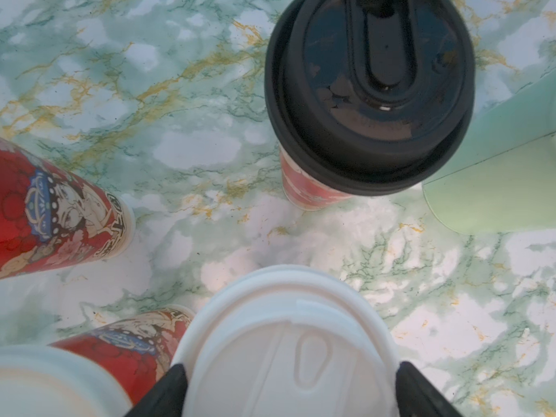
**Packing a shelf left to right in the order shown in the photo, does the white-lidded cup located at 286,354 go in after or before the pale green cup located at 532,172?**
Before.

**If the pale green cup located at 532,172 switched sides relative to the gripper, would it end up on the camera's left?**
Yes.

